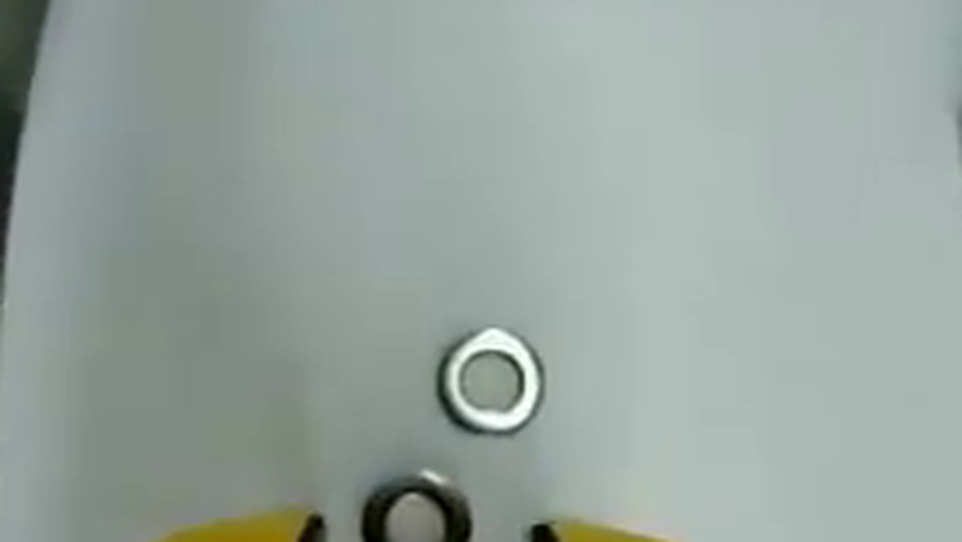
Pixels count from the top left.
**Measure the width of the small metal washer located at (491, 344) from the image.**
1.8 cm

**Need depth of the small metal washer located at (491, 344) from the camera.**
13.0 cm

